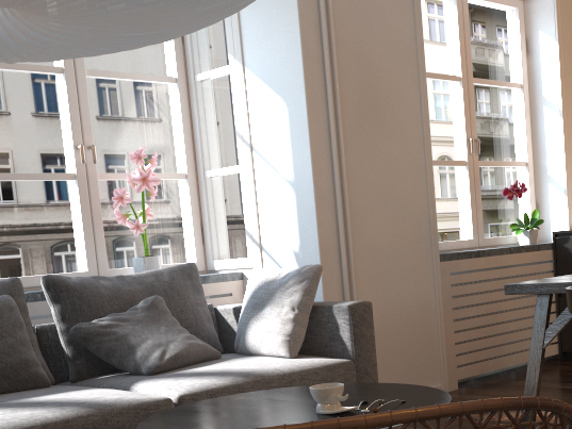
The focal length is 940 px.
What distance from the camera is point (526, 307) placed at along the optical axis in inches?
239

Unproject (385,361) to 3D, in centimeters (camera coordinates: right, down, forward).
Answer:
(54, 80, 507)

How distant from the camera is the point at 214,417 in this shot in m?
2.51

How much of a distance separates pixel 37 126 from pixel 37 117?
0.45m

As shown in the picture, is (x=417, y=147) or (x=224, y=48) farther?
(x=224, y=48)

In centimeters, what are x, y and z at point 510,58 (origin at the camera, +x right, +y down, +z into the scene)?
(660, -457, 2804)

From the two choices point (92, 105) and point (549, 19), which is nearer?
point (549, 19)

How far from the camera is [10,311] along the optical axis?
392cm

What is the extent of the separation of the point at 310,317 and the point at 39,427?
59.5 inches

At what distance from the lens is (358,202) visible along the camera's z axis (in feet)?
16.5

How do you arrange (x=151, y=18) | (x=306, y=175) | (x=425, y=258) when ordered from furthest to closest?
(x=425, y=258) → (x=306, y=175) → (x=151, y=18)

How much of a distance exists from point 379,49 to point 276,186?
95 cm

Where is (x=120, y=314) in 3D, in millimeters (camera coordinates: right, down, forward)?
(-725, 444, 4224)

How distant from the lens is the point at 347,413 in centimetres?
238

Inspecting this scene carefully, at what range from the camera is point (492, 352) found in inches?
225

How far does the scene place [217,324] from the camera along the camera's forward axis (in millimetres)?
4834

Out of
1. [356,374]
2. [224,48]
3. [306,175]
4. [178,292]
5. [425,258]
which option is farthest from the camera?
[224,48]

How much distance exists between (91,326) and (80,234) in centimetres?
1521

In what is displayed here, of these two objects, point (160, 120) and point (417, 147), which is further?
point (160, 120)

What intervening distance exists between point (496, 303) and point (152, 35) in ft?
12.6

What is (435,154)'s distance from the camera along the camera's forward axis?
166 feet

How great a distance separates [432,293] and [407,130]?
3.06 feet

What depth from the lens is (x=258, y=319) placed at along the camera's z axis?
14.0 ft
